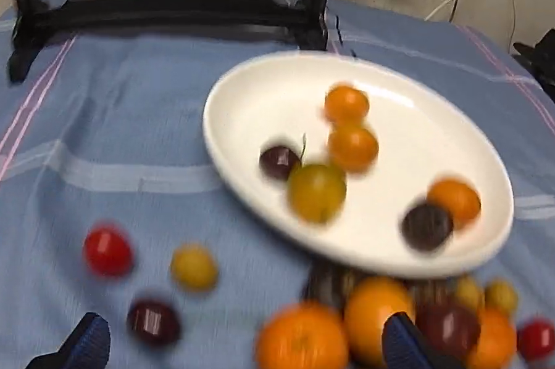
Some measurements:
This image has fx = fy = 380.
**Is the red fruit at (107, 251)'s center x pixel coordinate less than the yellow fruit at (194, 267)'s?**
yes

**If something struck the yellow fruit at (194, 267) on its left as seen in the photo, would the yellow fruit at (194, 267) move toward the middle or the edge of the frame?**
the middle

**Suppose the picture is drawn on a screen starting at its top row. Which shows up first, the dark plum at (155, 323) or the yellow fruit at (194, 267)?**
the yellow fruit

